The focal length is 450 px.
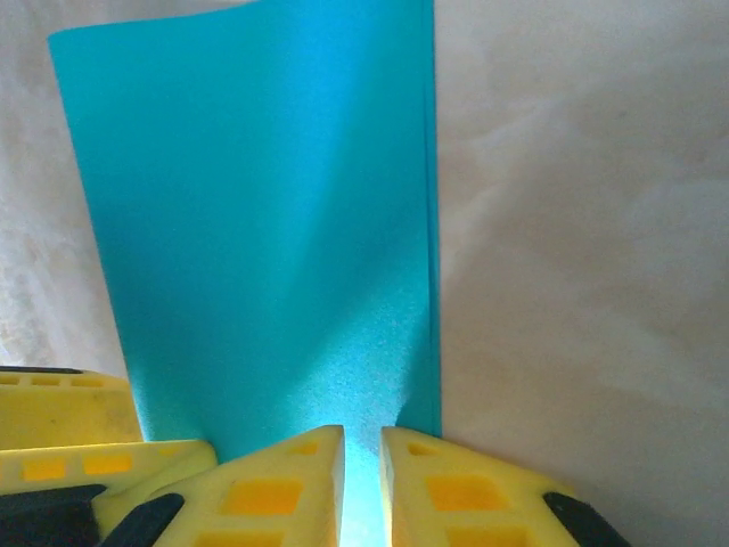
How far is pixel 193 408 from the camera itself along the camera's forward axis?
131 mm

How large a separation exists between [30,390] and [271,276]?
0.311 feet

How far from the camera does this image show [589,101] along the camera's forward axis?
5.5 cm

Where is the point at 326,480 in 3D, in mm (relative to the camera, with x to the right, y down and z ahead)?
(-6, 30, 67)

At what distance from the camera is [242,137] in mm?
92

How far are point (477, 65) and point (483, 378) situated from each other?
0.048 meters

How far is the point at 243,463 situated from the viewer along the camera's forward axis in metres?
0.073

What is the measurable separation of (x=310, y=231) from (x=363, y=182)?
0.017 metres

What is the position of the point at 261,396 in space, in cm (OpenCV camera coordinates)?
(-2.6, 3.0, 11.2)

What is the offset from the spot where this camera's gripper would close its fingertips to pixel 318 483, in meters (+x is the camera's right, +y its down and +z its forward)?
(-0.008, -0.005, -0.027)

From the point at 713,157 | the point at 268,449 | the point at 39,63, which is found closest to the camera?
the point at 713,157

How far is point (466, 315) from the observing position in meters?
0.073

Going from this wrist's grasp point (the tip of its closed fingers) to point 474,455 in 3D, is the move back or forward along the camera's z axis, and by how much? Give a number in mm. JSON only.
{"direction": "back", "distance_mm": 18}

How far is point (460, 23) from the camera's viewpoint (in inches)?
2.42

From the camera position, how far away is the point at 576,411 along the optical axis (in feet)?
0.217

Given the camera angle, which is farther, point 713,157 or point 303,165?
point 303,165

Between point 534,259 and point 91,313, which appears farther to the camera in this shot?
point 91,313

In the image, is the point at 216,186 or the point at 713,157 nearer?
the point at 713,157

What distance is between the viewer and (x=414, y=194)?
73mm

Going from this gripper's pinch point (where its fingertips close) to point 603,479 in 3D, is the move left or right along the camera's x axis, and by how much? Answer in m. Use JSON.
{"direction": "right", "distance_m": 0.035}

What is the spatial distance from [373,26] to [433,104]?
0.053 feet

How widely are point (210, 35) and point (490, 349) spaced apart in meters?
0.081

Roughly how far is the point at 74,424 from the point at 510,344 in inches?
5.52

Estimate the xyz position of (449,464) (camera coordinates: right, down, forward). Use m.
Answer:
(0.014, 0.030, 0.073)

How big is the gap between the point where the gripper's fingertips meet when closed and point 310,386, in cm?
1.9

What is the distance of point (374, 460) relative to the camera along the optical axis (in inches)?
3.81

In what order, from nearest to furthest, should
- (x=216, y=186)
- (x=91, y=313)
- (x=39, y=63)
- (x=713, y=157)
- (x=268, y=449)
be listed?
(x=713, y=157), (x=268, y=449), (x=216, y=186), (x=39, y=63), (x=91, y=313)
